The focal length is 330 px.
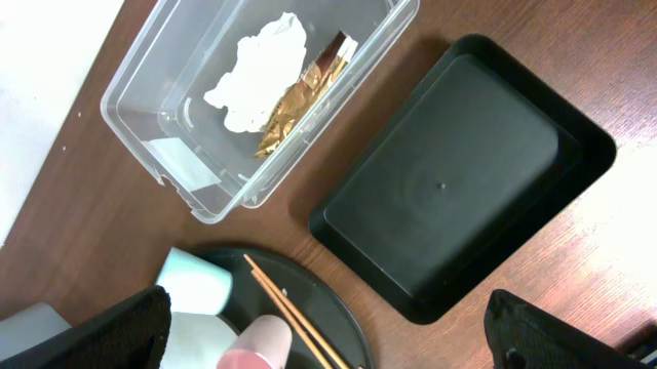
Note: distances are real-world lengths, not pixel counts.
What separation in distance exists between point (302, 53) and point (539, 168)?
0.933 ft

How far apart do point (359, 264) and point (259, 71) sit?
25.6 cm

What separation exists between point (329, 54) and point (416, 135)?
0.437 ft

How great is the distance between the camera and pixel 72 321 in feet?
1.852

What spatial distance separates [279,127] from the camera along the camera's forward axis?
383 mm

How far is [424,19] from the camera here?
0.362 m

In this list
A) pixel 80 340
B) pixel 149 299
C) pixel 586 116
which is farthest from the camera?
pixel 586 116

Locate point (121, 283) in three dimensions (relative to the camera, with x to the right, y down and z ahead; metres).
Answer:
(-0.324, 0.159, 0.525)

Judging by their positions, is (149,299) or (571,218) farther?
(571,218)

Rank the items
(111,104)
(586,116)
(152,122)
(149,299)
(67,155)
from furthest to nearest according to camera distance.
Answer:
(67,155) → (152,122) → (111,104) → (586,116) → (149,299)

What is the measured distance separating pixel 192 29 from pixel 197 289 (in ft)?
1.033

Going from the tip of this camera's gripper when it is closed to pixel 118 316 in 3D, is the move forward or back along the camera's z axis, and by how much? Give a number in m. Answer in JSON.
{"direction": "back", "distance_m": 0.021}

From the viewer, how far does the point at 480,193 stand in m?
0.375

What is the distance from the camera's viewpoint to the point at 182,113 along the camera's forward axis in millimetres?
444

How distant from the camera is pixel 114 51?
46.4cm

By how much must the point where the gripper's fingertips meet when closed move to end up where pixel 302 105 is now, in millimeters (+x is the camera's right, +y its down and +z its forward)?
(-26, -123, 280)

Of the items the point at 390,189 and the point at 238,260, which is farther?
the point at 238,260

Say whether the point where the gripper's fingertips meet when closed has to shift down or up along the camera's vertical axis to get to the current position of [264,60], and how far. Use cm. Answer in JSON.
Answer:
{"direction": "up", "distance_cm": 16.6}

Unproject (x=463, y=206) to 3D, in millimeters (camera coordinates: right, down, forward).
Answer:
(159, 27, 382)

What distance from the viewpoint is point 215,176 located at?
0.414m

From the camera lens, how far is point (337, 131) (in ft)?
1.330

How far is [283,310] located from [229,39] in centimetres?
36.2

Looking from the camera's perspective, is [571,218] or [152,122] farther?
[152,122]

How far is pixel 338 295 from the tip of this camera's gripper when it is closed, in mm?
361

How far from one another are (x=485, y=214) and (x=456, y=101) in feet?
0.432

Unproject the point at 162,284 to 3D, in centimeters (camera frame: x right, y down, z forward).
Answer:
(-20.1, 12.5, 40.8)

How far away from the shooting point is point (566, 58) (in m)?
0.337
